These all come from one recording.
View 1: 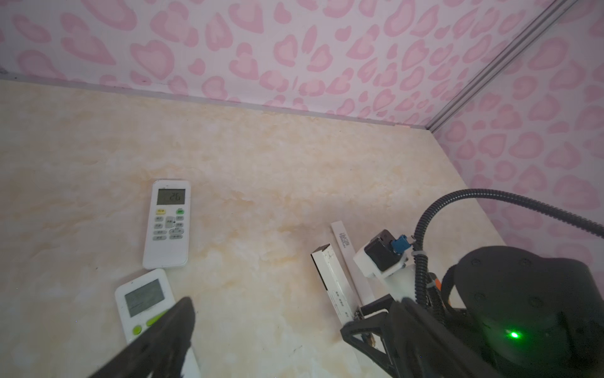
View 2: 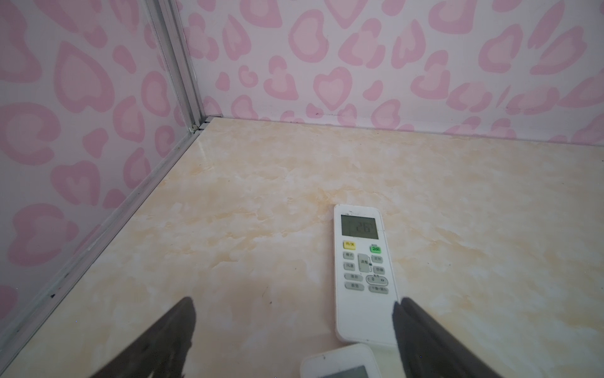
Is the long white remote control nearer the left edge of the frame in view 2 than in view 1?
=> no
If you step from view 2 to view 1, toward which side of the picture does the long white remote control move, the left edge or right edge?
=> left edge
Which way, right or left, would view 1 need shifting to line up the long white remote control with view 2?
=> right
